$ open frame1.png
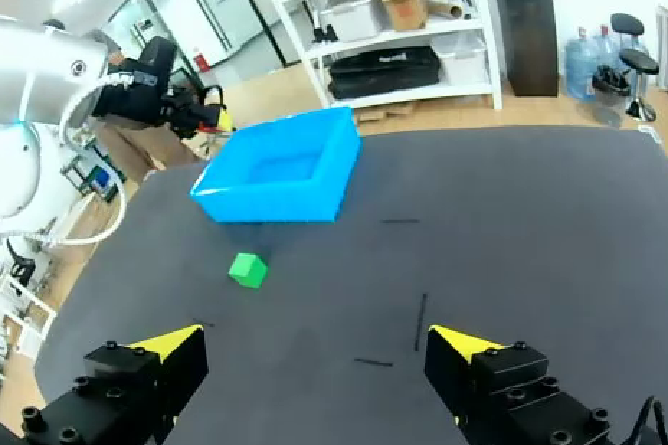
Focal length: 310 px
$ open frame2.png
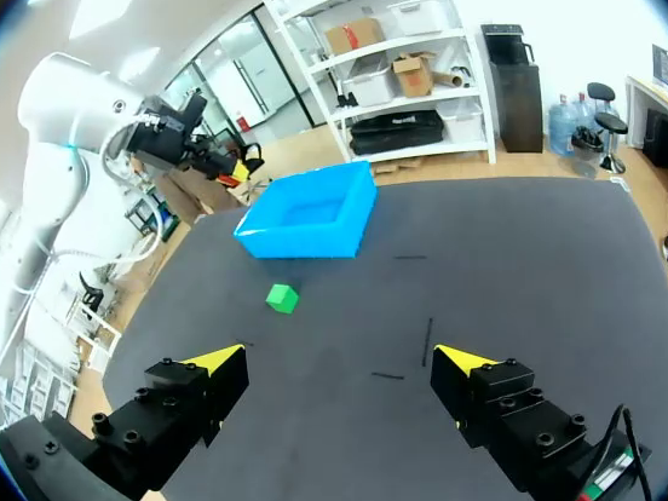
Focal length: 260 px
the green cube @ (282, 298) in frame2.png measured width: 4.2 cm.
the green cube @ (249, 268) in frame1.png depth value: 34.8 cm.
